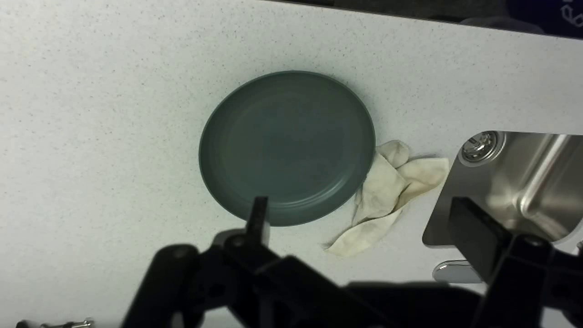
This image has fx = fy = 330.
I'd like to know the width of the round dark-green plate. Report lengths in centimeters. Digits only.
24.8
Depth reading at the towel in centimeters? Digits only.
51.0
